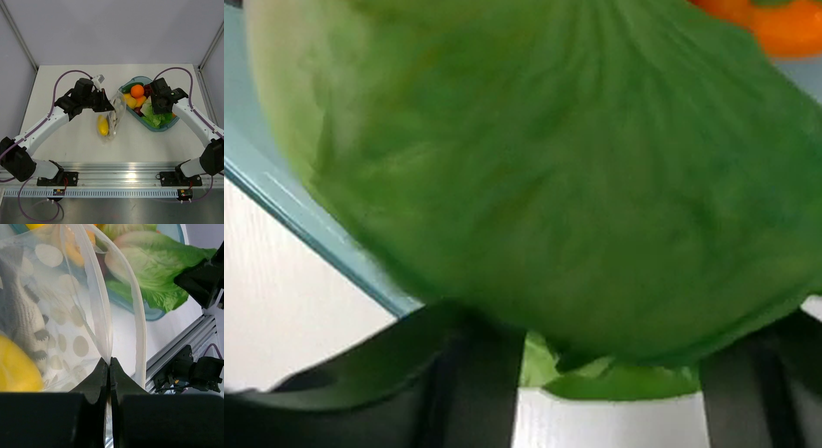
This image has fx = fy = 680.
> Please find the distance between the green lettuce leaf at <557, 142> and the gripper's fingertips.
0.049 meters
